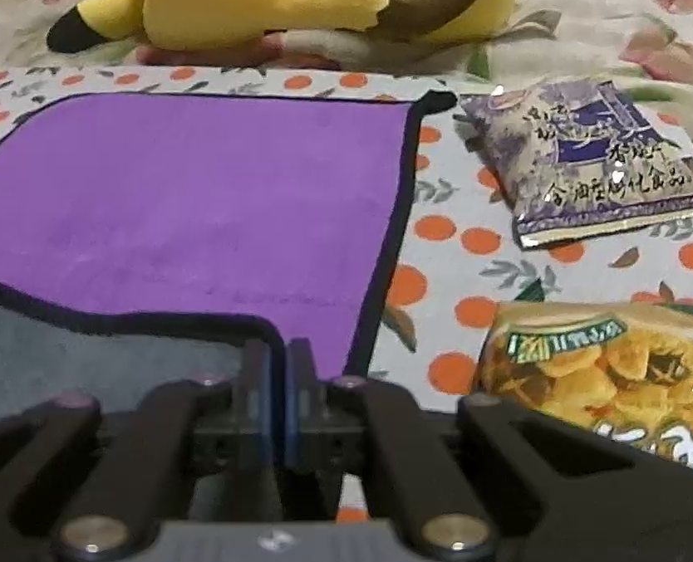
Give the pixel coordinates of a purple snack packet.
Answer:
(583, 162)

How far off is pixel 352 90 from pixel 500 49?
0.576ft

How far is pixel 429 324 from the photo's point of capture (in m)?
0.257

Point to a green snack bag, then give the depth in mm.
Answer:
(666, 412), 172 mm

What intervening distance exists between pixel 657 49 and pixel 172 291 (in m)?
0.497

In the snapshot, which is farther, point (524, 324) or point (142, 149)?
point (142, 149)

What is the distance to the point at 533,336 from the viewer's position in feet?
0.638

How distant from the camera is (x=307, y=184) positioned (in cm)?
32.9

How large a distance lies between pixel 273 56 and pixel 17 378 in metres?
0.409

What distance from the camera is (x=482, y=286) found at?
0.894 ft

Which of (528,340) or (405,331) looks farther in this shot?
(405,331)

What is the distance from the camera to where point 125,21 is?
0.589 meters

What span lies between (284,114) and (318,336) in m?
0.197

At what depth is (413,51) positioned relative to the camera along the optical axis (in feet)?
1.729

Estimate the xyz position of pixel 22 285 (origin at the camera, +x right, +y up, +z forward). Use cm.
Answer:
(-15.9, -0.6, 27.4)

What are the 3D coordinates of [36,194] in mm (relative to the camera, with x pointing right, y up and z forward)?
(-185, 49, 333)

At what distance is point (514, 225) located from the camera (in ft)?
1.000

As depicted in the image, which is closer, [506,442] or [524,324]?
[506,442]

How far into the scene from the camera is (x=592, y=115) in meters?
0.322
